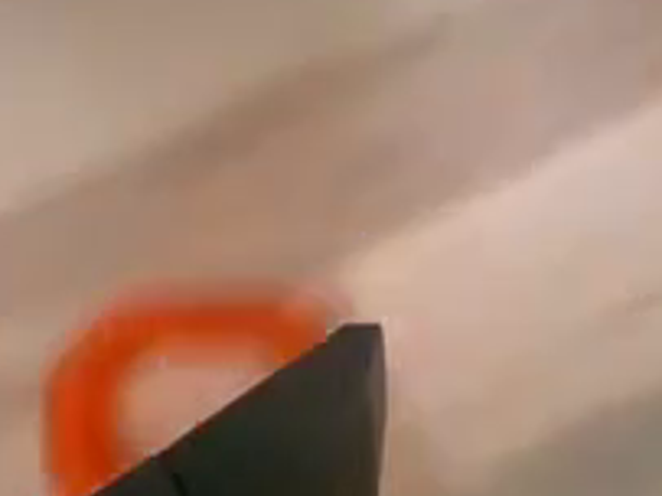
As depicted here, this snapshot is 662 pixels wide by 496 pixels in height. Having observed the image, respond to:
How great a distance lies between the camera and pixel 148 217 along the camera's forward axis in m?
0.198

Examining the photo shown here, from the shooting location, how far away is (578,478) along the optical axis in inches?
7.12

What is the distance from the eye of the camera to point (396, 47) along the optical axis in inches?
7.46

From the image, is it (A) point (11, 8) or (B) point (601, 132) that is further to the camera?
(A) point (11, 8)

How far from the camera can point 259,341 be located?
191 millimetres

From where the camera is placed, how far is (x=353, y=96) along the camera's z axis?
19.1 cm

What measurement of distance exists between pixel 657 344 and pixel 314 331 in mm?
60

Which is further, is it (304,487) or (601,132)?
(601,132)

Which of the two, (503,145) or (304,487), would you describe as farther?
(503,145)

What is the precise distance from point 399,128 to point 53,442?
0.082 metres

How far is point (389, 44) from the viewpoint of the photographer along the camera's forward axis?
0.190 m

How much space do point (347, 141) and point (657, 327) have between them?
0.064m

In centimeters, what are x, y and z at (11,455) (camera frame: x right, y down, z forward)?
(-5.6, 3.7, 20.1)

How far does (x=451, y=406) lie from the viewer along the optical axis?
18.6cm

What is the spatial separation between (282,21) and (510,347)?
72 millimetres

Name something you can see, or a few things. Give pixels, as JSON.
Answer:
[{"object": "small orange band", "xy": [141, 386]}]

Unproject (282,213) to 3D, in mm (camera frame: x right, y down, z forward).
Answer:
(-8, -6, 193)

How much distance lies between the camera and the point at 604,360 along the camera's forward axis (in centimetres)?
18.0
